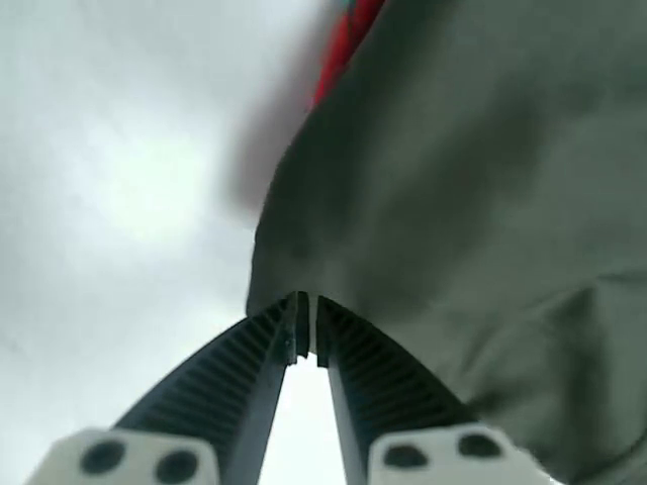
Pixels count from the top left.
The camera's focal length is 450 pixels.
Let me know the depth of point <246, 104>. In mm, please. Roughly is fine. Just the number. 168
depth of the dark grey shirt seen at <455, 202>
In mm, please. Roughly is fine. Just the number. 158
Tell me if the red shirt seen at <349, 35> is beyond 230 millimeters from the camera. Return a boolean. false
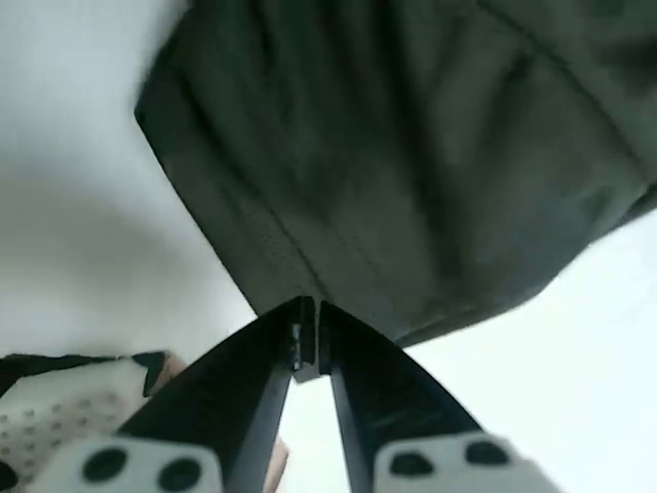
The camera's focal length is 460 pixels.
Let me know the depth of point <545, 216>. In mm, please. Roughly is fine. Just the number. 132
depth of the olive shirt seen at <391, 154>
In mm, please. Roughly is fine. Just the number. 135
Tell me if point <533, 140> is beyond 240 millimeters from the camera. Return a boolean. false
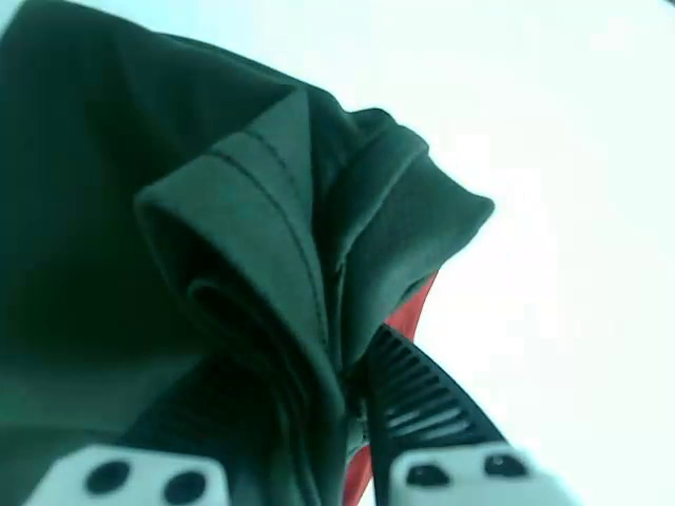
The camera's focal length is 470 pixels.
Let me know the depth of point <506, 81>. In mm, please. Roughly is fine. Just the number. 249
depth of point <536, 182>
In mm, please. Roughly is fine. Just the number. 255
Tell me if point <554, 88> is beyond 130 millimeters from the camera. Return a boolean. true
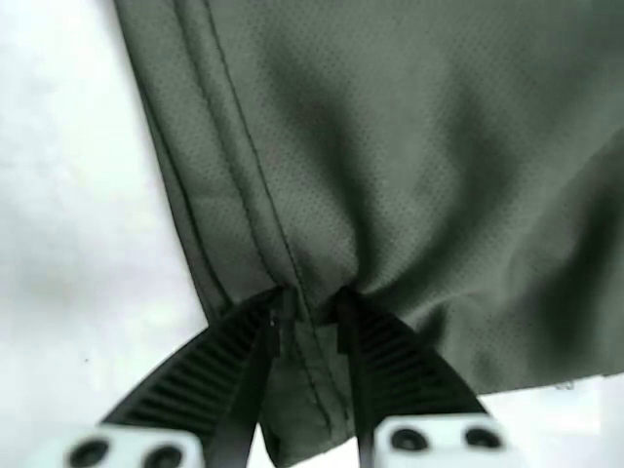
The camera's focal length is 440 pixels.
Let me know the depth of the dark shirt seen at <390, 145>. In mm, please. Roughly is fine. Just the number. 113
depth of point <166, 129>
In mm, please. Roughly is fine. Just the number. 110
Tell me if point <61, 94> is beyond 58 millimeters from the camera. Return a boolean. true
